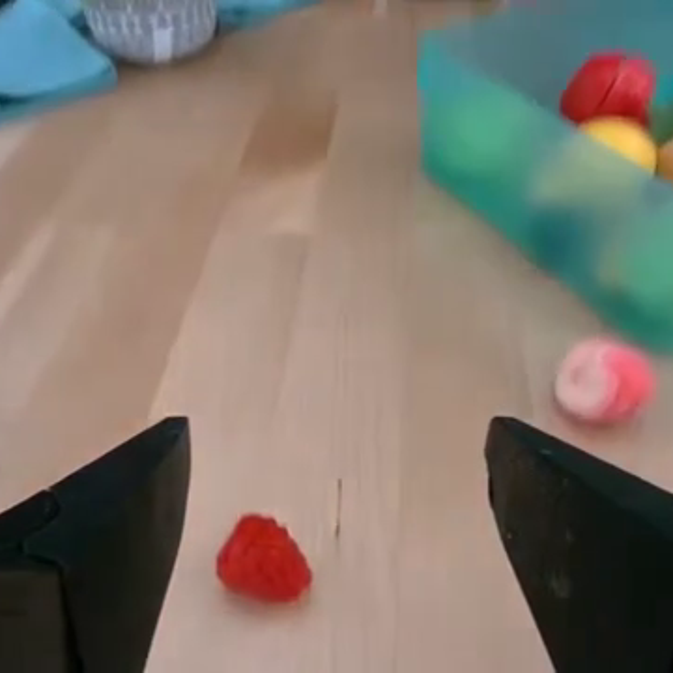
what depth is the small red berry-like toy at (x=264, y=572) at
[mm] roughly 171mm
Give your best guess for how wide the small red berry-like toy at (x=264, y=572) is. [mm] roughly 27mm
